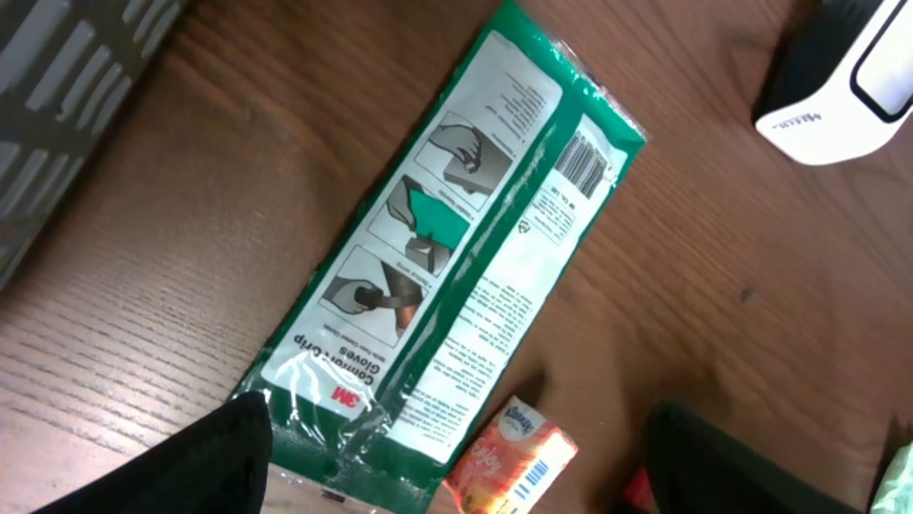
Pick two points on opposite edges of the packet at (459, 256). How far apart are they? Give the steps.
True span ~ 30.2 cm
Endpoints: (311, 479), (583, 70)
Span in the image = sqrt((583 - 311)**2 + (479 - 70)**2) = 491 px
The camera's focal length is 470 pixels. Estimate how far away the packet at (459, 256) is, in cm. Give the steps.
Depth = focal length * true span / span in the image = 470 * 30.2 / 491 = 28.9 cm
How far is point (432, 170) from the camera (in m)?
0.267
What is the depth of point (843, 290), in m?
0.450
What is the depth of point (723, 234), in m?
0.382
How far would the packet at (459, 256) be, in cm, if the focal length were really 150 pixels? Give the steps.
Depth = focal length * true span / span in the image = 150 * 30.2 / 491 = 9.2 cm
